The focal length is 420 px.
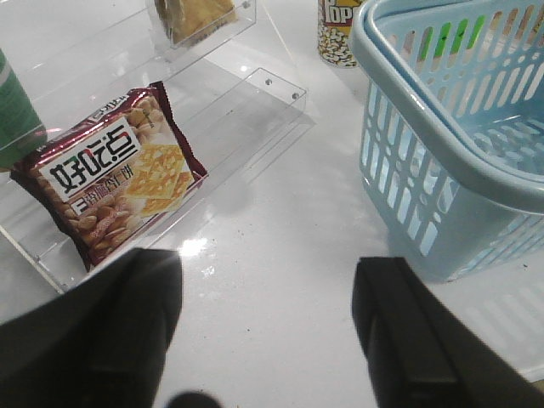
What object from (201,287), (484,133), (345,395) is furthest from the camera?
(484,133)

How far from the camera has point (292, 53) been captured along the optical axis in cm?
62.9

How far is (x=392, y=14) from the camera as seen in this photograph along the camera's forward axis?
0.37 metres

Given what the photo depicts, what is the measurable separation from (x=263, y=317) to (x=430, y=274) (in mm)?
162

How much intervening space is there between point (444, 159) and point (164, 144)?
25.1cm

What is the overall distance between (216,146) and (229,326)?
0.22m

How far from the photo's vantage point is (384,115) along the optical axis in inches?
14.46

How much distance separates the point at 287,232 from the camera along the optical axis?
1.422ft

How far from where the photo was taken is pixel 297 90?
1.888 ft

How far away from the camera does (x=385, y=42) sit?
0.31 m

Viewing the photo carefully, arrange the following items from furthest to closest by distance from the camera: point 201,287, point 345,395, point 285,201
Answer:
1. point 285,201
2. point 201,287
3. point 345,395

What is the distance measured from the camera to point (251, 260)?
41.3cm

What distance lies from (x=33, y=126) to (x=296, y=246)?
0.852 ft

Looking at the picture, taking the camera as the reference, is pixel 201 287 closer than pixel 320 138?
Yes

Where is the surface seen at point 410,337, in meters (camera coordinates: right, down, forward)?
(0.026, 0.029, 0.080)

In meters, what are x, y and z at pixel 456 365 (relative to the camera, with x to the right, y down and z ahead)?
(0.032, 0.031, 0.072)

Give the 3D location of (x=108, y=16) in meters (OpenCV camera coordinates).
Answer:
(-0.271, -0.278, 0.694)

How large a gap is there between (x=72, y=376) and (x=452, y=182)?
0.942 feet

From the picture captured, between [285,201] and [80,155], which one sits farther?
[285,201]

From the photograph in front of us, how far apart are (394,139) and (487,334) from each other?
0.19m

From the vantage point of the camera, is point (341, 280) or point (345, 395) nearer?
point (345, 395)

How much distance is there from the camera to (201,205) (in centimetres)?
45.5

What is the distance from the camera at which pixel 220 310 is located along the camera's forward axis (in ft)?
1.25
